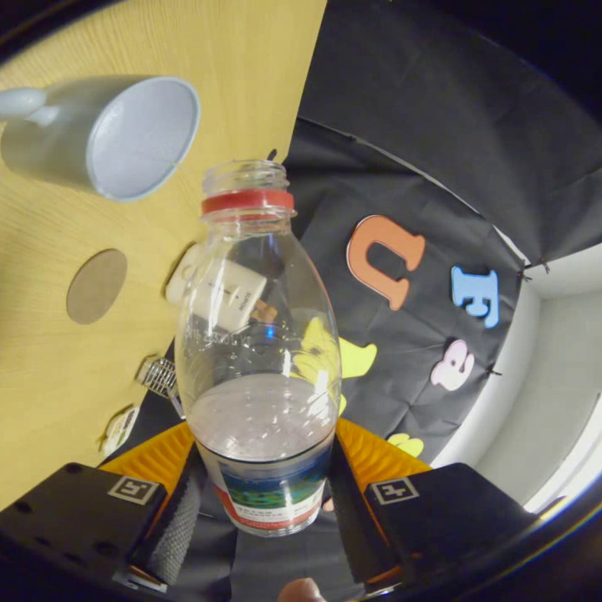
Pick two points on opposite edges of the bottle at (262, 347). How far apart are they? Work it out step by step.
True size ≈ 6.0 cm
Endpoints: (175, 355), (336, 342)
Size in the image = √((336 - 175)² + (355 - 342)²) = 162 px
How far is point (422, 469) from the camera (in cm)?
7.6
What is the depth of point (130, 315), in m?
0.466
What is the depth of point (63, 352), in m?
0.304
